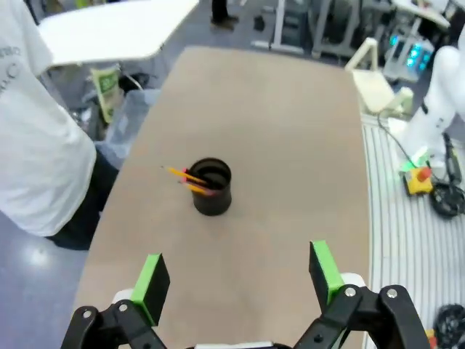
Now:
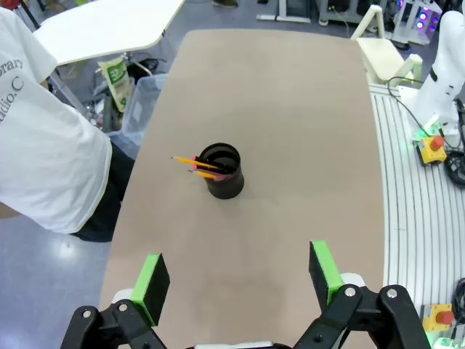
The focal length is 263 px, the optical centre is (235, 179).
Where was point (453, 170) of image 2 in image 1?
[438, 201]
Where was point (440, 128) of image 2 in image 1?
[427, 160]
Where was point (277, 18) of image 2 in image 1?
[271, 46]
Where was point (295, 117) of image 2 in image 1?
[286, 140]
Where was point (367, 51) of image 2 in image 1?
[359, 83]
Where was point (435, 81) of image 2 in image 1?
[426, 113]
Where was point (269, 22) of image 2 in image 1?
[263, 49]
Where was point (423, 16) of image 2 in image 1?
[414, 53]
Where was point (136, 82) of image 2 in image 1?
[125, 94]
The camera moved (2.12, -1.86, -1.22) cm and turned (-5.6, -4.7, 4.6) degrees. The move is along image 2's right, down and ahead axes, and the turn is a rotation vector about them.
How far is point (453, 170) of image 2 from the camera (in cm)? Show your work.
Match in image 1: (438, 201)
Lens distortion: too large to triangulate
Depth: about 64.7 cm
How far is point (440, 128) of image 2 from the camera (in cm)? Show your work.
Match in image 1: (427, 160)
Lens distortion: too large to triangulate
Depth: about 67.3 cm
